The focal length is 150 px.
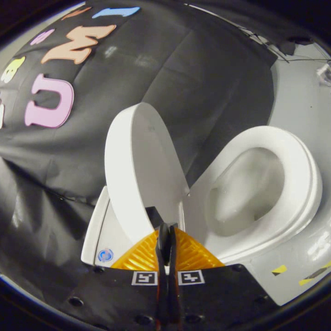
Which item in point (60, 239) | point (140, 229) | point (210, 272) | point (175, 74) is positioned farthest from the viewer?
point (175, 74)

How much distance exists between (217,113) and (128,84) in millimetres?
437

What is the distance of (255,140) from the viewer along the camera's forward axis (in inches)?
12.38

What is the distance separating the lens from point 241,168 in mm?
375

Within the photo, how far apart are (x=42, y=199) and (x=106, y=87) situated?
696mm

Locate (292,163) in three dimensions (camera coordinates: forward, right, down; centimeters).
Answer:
(20.2, 22.9, -0.7)

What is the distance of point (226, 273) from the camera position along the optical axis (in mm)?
57

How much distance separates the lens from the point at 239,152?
0.35 metres

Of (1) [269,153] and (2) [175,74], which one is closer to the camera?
(1) [269,153]

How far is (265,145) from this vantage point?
28.7cm

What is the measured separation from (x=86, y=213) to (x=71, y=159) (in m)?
0.32

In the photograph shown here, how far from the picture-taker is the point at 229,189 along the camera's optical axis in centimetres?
41.4

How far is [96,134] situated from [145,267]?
2.226ft

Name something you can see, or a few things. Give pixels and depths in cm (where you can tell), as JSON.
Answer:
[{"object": "pale floor", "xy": [300, 106]}, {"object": "toilet lid", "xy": [140, 170]}, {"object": "bowl", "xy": [244, 193], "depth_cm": 40.1}, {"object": "seat", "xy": [303, 183]}, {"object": "cistern", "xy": [96, 235], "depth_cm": 33.0}, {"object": "black cloth wall", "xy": [46, 193], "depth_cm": 61.4}]

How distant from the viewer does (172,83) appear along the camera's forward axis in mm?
580

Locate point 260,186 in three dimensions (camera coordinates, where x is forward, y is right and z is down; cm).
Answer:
(37.0, 27.4, 6.5)

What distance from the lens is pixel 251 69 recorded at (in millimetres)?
575

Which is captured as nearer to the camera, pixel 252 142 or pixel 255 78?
pixel 252 142
